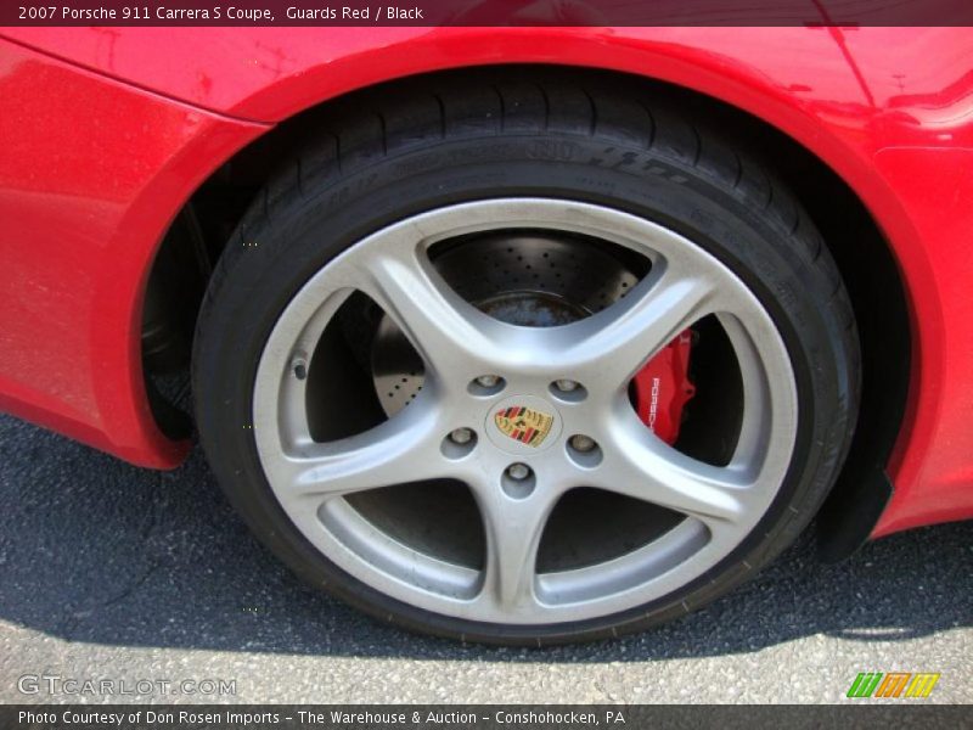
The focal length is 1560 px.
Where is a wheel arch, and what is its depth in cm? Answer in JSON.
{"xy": [732, 106], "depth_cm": 142.3}
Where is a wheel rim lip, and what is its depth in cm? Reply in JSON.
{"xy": [468, 582], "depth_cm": 163.0}
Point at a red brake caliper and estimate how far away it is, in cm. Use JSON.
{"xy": [665, 388], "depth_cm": 159.6}
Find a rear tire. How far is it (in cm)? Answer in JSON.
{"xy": [524, 166], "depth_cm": 138.0}
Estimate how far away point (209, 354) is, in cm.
147.8
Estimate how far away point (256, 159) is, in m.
1.503
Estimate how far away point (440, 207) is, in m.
1.398
